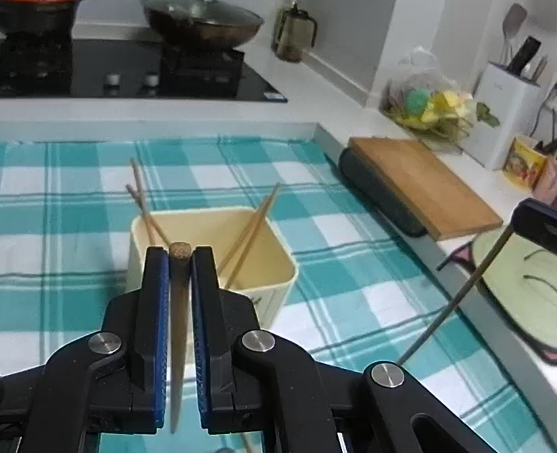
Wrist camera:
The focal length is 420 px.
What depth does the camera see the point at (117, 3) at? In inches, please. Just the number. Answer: 42.0
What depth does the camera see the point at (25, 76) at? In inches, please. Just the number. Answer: 29.6
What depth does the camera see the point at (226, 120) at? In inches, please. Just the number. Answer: 33.0
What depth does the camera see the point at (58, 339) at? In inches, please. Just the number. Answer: 16.5
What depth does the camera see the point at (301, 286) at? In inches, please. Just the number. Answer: 23.9
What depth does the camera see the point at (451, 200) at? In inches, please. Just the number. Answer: 30.4
